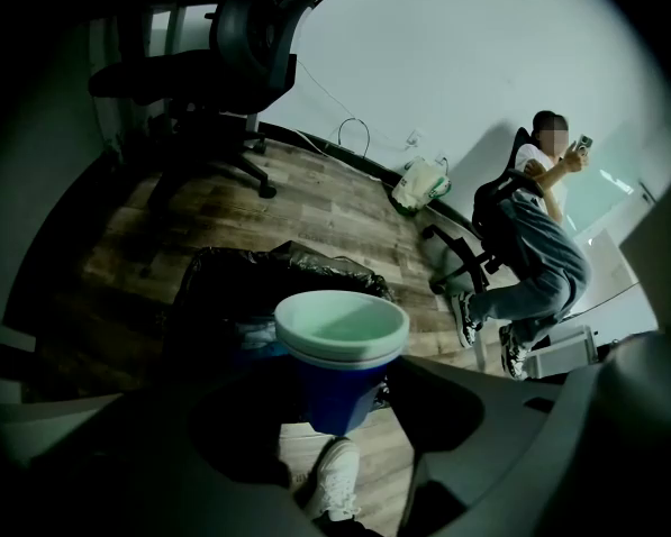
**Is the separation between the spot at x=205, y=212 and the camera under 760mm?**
Yes

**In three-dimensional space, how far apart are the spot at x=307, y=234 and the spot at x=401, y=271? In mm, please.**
456mm

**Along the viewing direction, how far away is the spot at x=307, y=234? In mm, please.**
633mm

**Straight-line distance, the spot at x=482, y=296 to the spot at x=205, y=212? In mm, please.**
1215mm

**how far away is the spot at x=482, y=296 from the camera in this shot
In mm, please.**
648mm

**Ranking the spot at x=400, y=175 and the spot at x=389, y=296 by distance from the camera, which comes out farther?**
The spot at x=400, y=175

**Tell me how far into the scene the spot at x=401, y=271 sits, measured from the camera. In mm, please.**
756mm

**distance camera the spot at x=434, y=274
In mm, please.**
863mm

